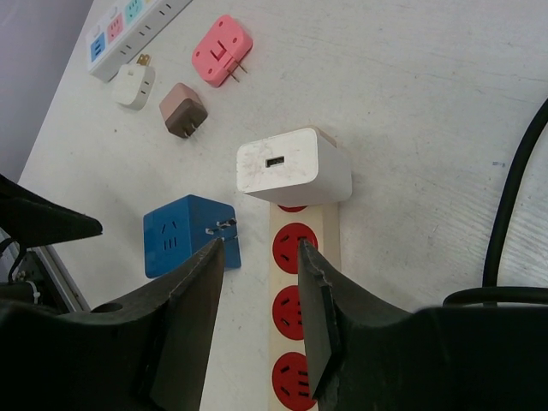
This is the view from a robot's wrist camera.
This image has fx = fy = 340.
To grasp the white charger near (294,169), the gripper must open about 7.3 centimeters.
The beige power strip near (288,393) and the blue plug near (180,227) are 14.6 centimeters apart.
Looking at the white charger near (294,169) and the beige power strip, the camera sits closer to the white charger.
